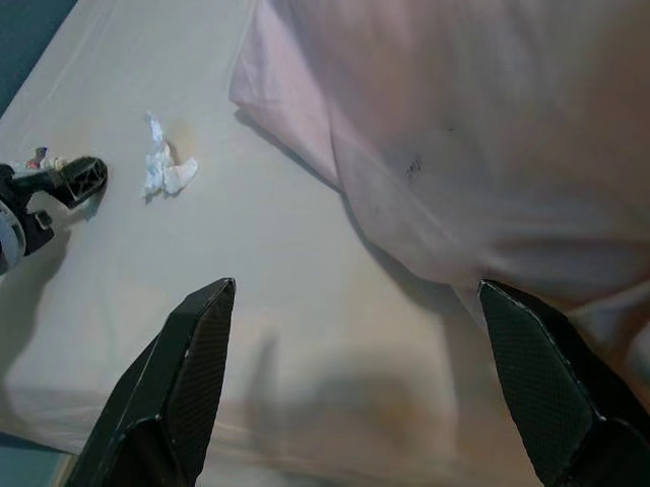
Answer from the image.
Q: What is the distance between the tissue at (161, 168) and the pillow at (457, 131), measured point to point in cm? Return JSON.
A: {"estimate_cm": 24.6}
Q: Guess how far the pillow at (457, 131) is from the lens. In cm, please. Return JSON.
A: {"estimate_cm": 10.2}
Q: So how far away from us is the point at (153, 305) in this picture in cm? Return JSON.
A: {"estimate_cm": 24.9}
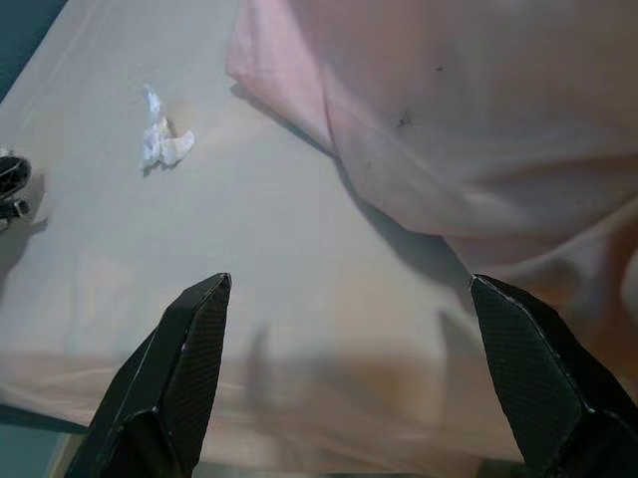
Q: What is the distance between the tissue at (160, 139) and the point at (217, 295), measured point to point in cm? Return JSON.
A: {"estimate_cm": 23.0}
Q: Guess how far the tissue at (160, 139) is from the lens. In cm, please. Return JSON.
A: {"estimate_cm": 29.2}
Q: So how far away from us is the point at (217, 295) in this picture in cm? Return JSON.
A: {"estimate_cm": 9.8}
